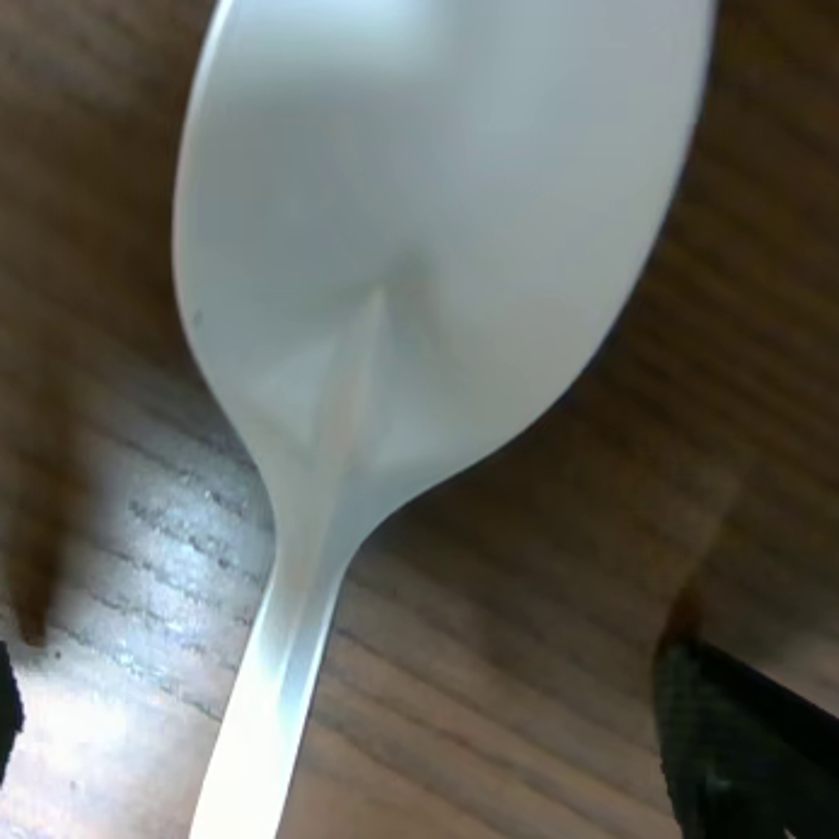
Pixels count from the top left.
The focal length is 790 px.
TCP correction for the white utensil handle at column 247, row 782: Left 1 cm, down 2 cm
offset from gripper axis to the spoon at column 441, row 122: Right 1 cm, up 6 cm
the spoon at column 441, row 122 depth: 7 cm
